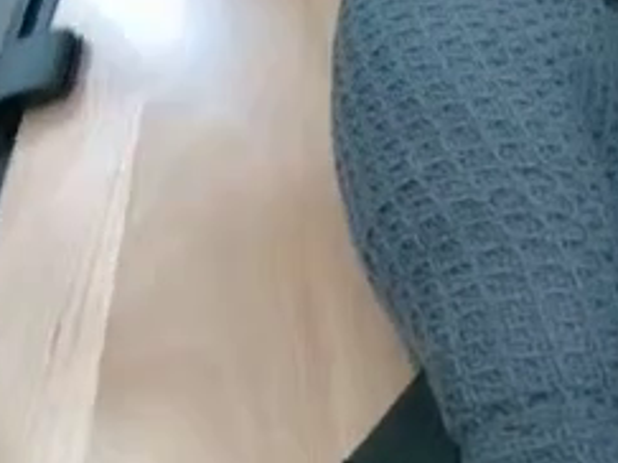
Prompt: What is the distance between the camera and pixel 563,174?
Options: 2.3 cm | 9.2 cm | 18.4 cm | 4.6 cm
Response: 9.2 cm

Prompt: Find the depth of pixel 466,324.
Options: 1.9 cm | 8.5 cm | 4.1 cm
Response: 8.5 cm

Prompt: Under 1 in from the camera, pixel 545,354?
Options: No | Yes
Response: No

